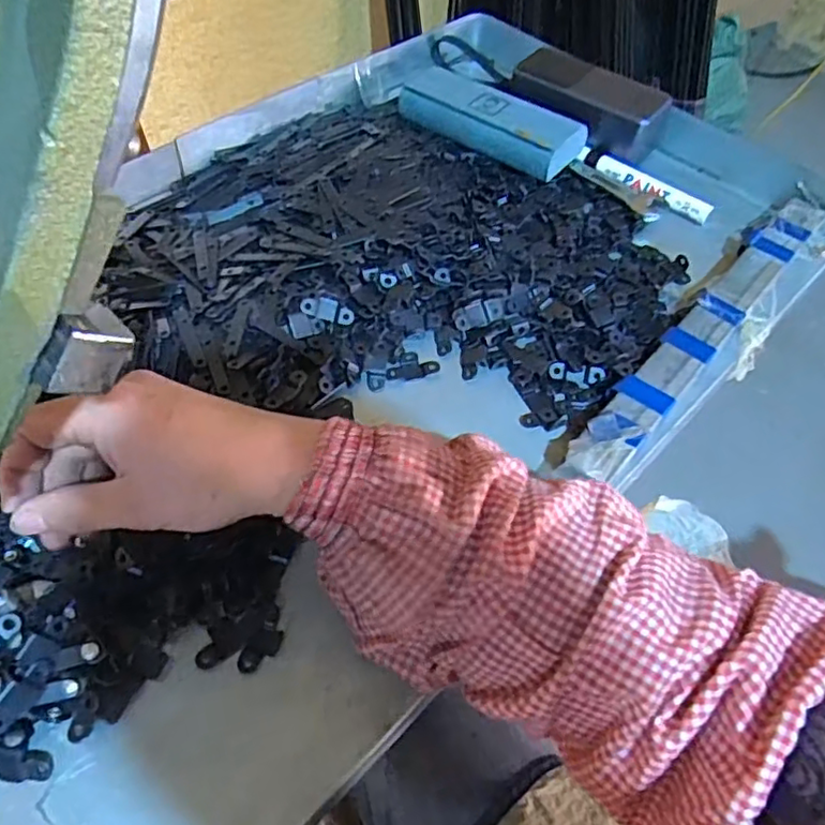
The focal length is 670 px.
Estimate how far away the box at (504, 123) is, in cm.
56.5
